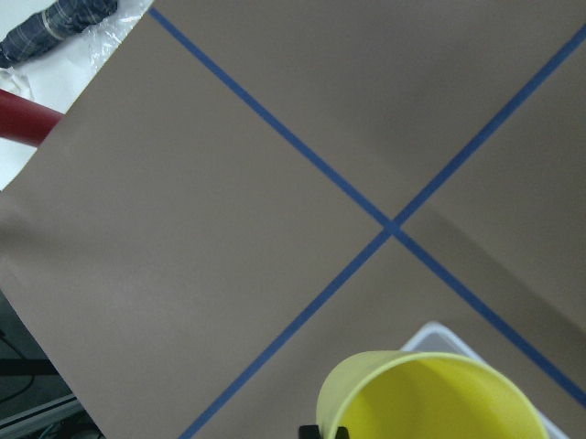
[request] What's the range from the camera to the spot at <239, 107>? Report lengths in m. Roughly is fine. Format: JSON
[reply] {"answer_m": 0.47}
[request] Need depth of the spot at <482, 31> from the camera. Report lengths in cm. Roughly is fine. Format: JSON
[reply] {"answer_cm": 40}
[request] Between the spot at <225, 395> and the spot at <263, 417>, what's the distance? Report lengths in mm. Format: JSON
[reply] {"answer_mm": 46}
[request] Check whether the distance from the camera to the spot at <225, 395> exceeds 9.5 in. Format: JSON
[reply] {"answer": true}
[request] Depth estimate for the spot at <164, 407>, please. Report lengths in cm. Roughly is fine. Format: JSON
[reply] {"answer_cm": 47}
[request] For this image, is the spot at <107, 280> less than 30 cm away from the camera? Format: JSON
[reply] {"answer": false}
